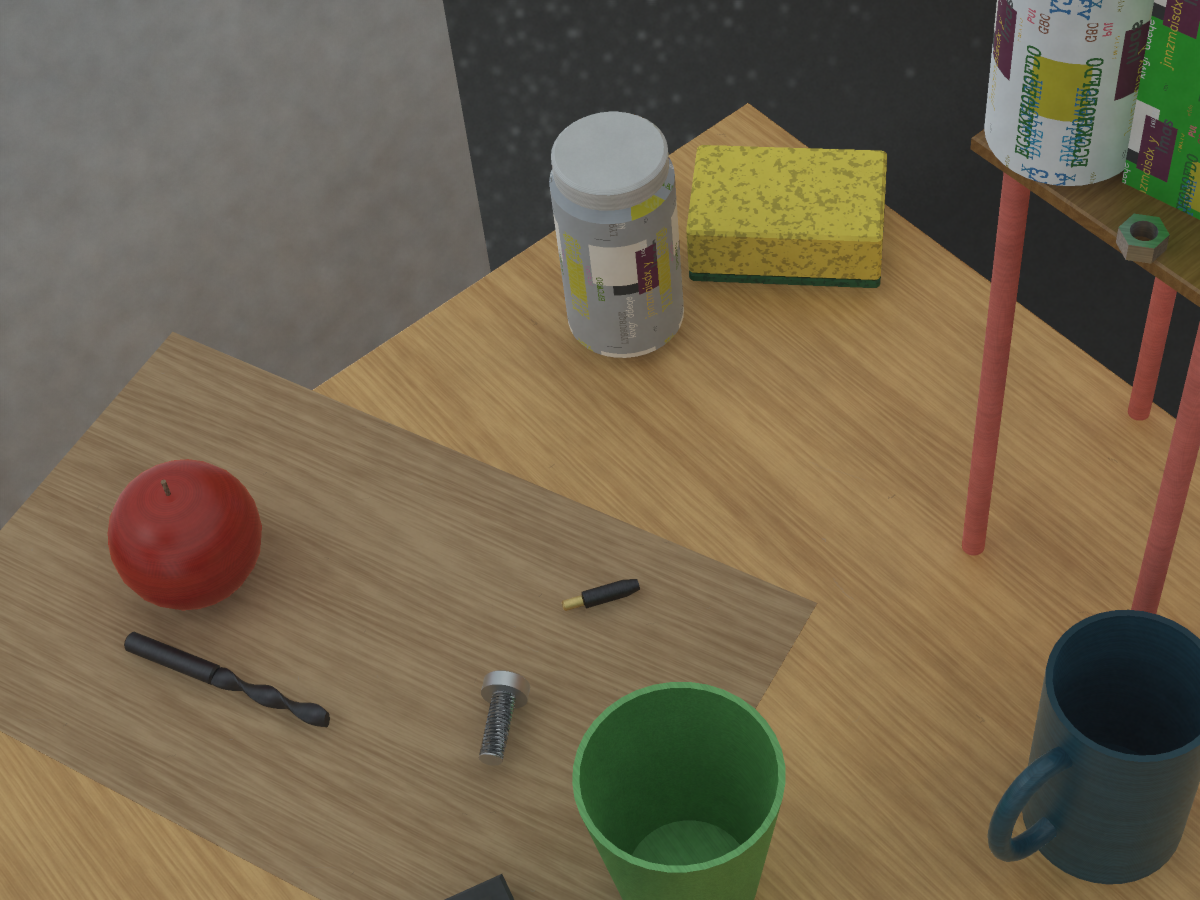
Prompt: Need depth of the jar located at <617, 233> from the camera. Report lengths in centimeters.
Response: approx. 103.7 cm

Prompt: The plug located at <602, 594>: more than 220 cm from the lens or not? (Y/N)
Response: N

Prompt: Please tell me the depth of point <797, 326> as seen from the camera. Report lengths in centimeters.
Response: approx. 112.7 cm

